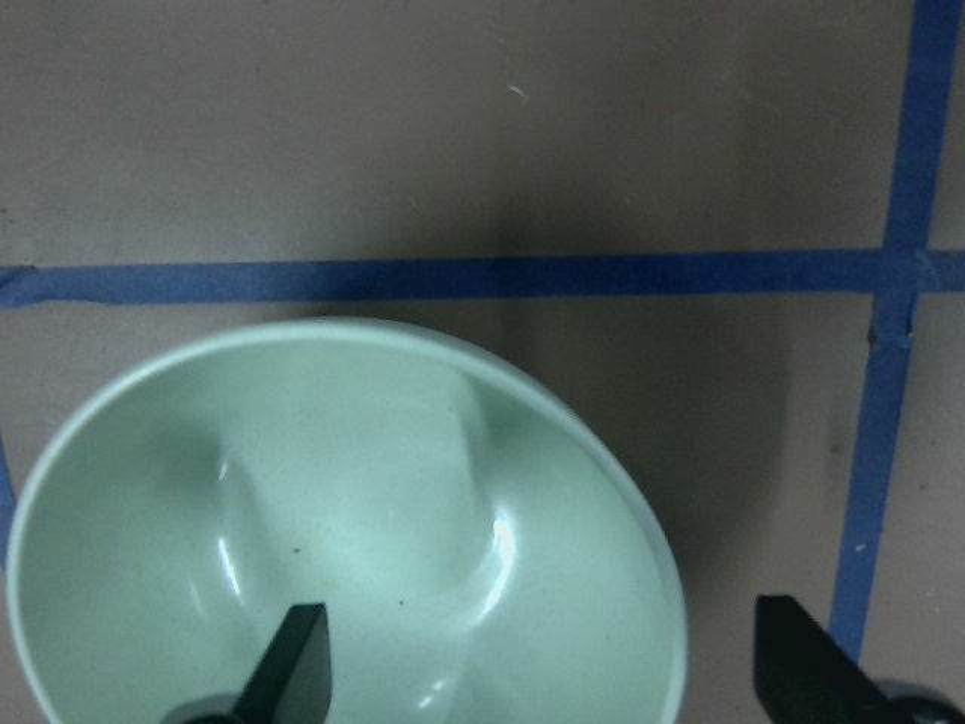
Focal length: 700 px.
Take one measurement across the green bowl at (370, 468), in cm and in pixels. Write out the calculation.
Physical size ≈ 12.1 cm
Edge pixels: (15, 521), (656, 521)
Size in the image = 656 - 15 = 641 px
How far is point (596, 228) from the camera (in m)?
0.165
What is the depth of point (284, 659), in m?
0.121
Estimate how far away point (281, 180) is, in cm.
16.6
